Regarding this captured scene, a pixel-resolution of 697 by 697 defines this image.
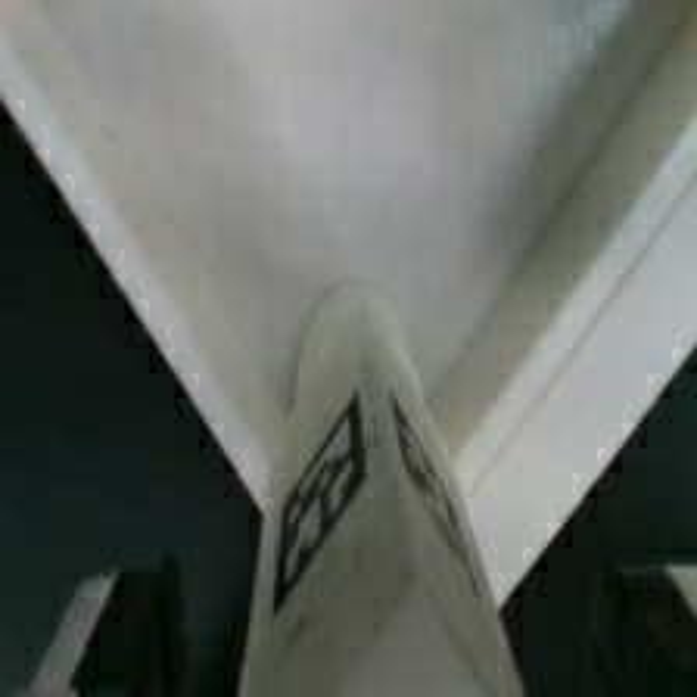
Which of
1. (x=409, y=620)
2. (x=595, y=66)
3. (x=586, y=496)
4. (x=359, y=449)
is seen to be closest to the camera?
(x=409, y=620)

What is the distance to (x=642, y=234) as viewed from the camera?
0.394 ft

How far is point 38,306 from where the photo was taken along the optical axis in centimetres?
13.8

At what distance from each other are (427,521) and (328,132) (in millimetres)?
81

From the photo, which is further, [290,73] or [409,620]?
[290,73]

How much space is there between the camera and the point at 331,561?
0.235 feet

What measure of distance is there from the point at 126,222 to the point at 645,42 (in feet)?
0.456

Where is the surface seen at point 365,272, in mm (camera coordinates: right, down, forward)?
(4, -12, 143)

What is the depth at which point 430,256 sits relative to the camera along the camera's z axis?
0.144 m

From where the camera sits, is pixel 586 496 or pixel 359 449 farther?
pixel 586 496

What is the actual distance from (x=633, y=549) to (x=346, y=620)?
144mm

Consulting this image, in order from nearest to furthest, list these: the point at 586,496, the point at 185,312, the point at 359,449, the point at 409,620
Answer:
the point at 409,620, the point at 359,449, the point at 185,312, the point at 586,496

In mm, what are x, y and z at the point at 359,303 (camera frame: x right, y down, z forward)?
(2, -6, 134)

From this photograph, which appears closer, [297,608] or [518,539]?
[297,608]

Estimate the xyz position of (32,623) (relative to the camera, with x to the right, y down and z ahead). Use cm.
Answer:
(-10.1, 5.0, 15.4)

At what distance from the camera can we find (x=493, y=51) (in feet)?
0.443

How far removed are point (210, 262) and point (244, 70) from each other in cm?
3.1

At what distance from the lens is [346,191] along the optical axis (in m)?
0.139

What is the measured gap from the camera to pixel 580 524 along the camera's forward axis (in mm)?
165

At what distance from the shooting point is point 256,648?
7.4 centimetres

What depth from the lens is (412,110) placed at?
0.136m

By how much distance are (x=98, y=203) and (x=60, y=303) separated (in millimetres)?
41

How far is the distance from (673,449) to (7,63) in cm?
19.5
